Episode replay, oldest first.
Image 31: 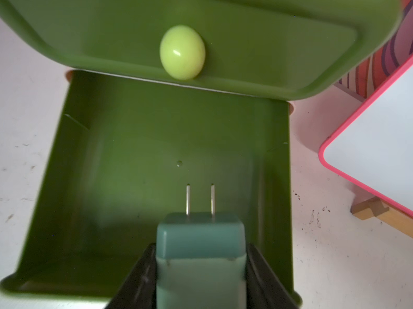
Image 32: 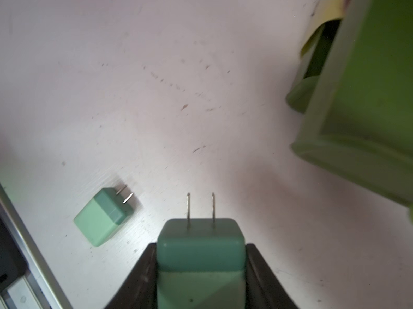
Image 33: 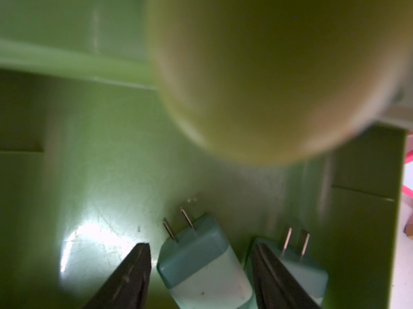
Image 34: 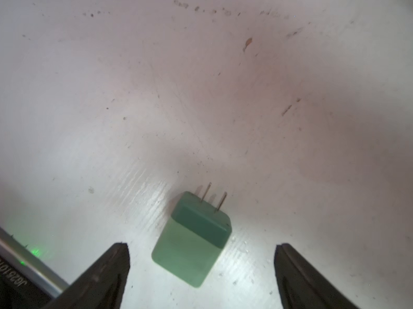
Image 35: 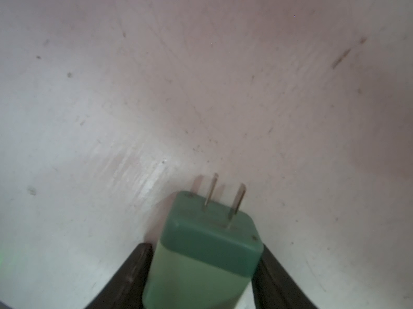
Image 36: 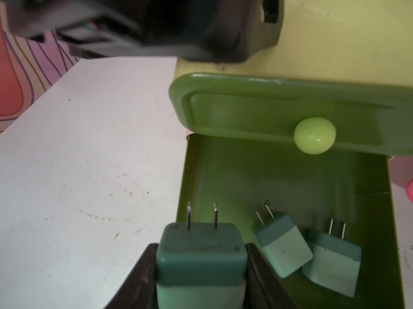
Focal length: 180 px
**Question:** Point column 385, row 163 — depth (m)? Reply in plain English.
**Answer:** Somewhere near 0.171 m.

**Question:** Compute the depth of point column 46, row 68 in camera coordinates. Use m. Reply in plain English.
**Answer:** Around 0.394 m.

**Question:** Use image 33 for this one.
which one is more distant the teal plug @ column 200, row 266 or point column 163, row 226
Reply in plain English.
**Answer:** Point column 163, row 226 is further.

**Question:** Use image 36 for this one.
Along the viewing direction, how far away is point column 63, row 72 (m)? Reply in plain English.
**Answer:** About 0.424 m.

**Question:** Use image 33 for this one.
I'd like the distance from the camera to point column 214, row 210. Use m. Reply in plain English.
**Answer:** Around 0.124 m.

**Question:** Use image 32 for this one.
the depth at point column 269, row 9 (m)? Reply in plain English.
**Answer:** 0.248 m from the camera.

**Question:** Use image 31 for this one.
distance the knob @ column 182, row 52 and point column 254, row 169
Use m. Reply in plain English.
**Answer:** Looks like 0.137 m.

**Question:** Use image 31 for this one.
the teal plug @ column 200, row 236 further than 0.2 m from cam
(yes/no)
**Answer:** No.

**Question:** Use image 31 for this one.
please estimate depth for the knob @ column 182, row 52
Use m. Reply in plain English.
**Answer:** The depth is 0.088 m.

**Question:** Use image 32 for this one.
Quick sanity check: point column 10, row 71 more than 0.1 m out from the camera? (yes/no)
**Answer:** Yes.

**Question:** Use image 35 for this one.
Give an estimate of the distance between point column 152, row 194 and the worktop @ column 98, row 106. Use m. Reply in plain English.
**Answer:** The distance is about 0.047 m.

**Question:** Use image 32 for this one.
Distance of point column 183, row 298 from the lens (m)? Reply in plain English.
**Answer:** Estimated at 0.074 m.

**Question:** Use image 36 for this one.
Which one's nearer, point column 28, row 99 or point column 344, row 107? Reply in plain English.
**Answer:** Going with point column 344, row 107.

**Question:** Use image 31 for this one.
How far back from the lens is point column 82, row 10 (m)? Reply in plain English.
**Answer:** Estimated at 0.088 m.

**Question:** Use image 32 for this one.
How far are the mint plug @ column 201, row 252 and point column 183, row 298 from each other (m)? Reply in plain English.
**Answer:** Straight line: 0.020 m.

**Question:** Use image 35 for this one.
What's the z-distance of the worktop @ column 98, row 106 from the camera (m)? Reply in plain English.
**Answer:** I'd estimate 0.083 m.

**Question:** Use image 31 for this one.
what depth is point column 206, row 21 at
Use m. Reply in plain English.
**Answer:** Close to 0.087 m.

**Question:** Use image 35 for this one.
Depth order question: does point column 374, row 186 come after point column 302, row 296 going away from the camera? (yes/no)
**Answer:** Yes.

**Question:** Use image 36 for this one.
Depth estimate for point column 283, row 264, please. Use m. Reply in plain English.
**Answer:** The depth is 0.172 m.

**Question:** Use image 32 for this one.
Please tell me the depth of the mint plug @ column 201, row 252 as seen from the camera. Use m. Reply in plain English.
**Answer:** Roughly 0.074 m.

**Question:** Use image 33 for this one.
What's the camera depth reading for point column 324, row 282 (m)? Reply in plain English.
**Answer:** Point column 324, row 282 sits about 0.104 m away.

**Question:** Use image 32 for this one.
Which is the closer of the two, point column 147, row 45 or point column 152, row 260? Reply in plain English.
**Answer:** Should be point column 152, row 260.

